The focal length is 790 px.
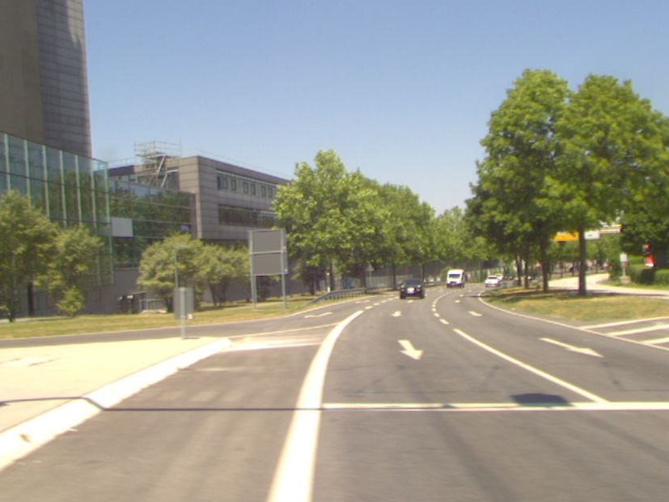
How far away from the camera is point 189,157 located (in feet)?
254

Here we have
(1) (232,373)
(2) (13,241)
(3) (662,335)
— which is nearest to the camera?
(1) (232,373)

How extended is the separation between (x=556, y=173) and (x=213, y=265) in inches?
1027

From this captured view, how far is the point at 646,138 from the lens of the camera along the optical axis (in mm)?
46911

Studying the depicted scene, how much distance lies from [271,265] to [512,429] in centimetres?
3898

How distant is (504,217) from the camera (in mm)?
60911

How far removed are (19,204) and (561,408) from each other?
29842mm

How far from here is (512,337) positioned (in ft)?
69.7

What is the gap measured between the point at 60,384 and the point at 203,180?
68.7m

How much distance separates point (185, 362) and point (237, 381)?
2.64 metres

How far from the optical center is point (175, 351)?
15.9 m

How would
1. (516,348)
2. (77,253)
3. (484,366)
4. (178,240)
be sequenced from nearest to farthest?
(484,366) → (516,348) → (77,253) → (178,240)

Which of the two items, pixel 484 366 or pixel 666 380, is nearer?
pixel 666 380

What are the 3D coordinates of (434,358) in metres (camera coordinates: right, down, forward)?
(1.96, 2.06, 15.73)

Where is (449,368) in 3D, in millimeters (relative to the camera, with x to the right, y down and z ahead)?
(1992, 1977, 13961)

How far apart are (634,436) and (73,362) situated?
955 centimetres

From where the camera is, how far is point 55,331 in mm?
25044

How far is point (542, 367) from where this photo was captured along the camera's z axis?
1387 centimetres

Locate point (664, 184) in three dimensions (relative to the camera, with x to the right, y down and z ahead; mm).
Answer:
(19254, -3717, 47813)

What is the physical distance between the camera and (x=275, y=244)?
46.7 metres

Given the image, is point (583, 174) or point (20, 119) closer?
point (583, 174)

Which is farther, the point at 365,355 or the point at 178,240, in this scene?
the point at 178,240

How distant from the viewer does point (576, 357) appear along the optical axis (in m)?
15.7
